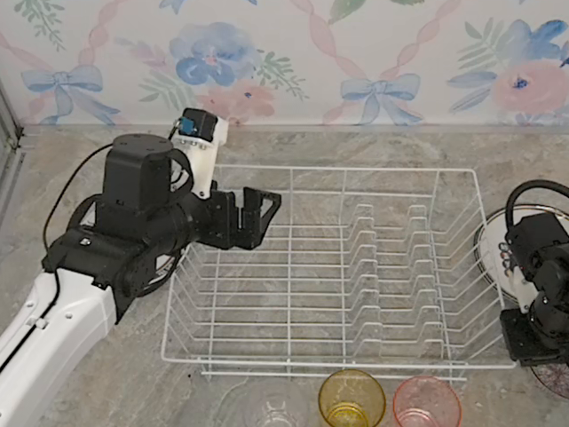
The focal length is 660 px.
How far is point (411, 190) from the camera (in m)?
1.143
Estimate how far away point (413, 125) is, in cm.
126.3
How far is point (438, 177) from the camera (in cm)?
116.1
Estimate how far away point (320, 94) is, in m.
1.212
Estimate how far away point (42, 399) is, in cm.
49.0
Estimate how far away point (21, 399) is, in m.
0.466
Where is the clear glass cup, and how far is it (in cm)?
(220, 323), 97.1 cm
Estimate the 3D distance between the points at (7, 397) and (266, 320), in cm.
55.0
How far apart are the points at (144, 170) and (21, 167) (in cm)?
69.4
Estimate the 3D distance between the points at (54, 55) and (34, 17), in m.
0.077
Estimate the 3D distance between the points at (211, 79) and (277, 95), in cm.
12.2
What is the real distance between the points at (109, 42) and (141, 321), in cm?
47.7
